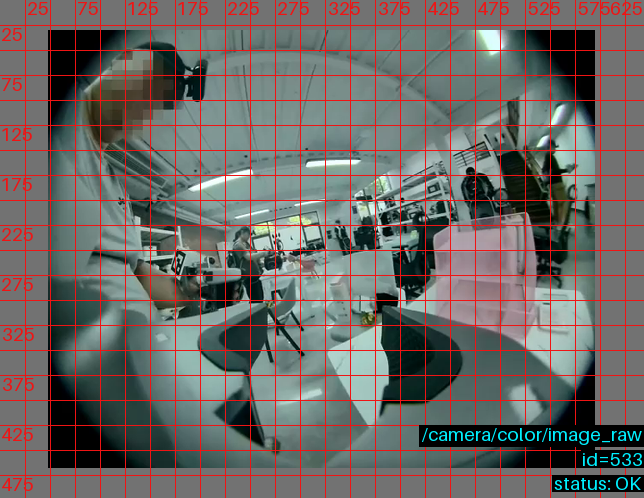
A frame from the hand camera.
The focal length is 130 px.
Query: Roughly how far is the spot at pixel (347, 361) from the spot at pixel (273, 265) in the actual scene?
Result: 1.8m
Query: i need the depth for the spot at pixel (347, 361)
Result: 0.3m
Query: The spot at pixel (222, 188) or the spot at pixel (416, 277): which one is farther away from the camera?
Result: the spot at pixel (222, 188)
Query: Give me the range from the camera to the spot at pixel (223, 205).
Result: 3.4m
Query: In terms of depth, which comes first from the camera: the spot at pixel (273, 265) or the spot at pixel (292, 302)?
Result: the spot at pixel (292, 302)
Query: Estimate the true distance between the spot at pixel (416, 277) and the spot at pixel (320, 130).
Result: 2.6m
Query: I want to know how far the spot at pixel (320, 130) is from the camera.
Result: 1.8m
